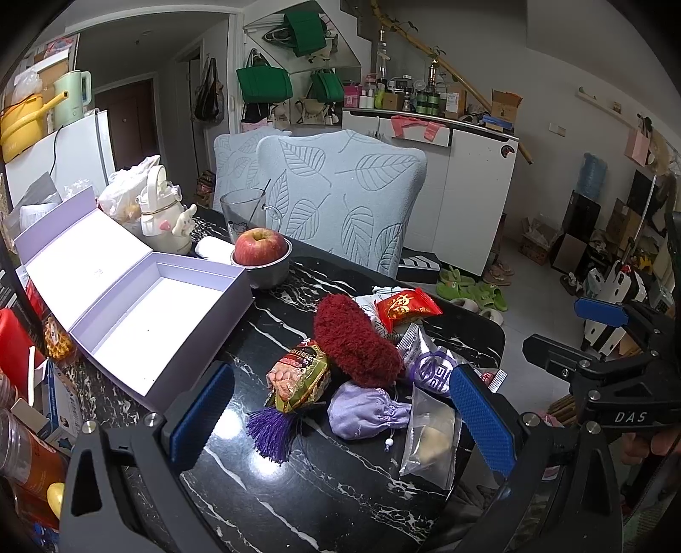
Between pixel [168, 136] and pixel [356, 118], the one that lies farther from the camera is pixel [168, 136].
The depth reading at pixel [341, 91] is 2.04 m.
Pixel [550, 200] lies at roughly 1.77 m from the camera.
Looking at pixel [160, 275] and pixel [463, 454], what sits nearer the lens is pixel [463, 454].
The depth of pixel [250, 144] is 0.86 m.
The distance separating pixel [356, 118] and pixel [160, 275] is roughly 1.62 m.
